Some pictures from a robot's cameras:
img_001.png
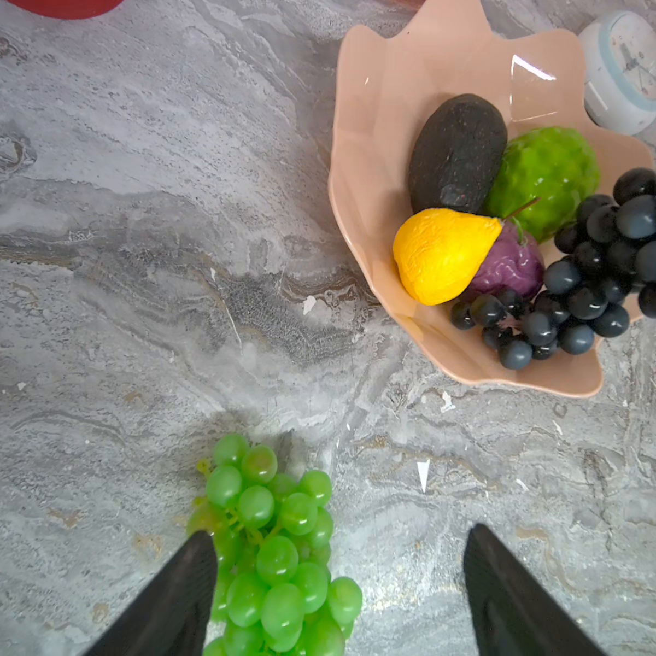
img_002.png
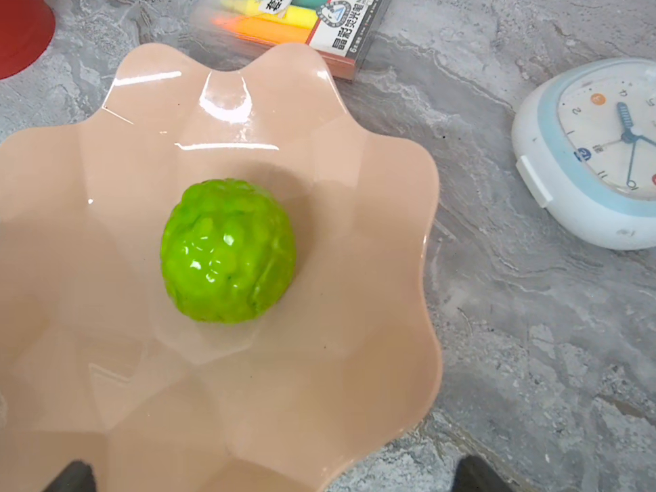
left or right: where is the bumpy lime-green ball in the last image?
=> left
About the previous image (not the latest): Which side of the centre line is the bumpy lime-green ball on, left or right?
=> right
